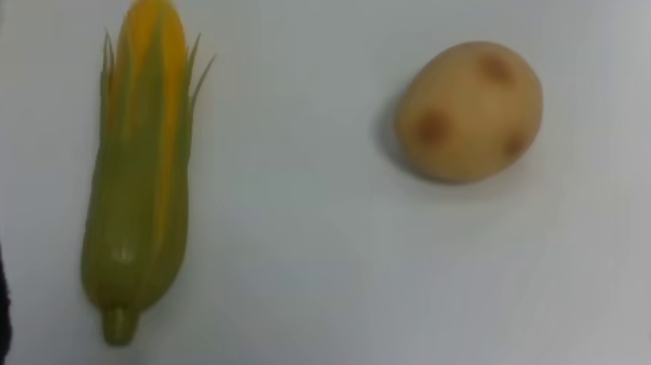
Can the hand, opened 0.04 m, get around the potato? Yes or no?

No

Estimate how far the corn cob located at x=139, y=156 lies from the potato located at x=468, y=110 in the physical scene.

Around 0.161 m.

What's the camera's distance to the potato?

Roughly 0.387 m.

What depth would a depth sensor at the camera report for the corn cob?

Maybe 0.402 m.

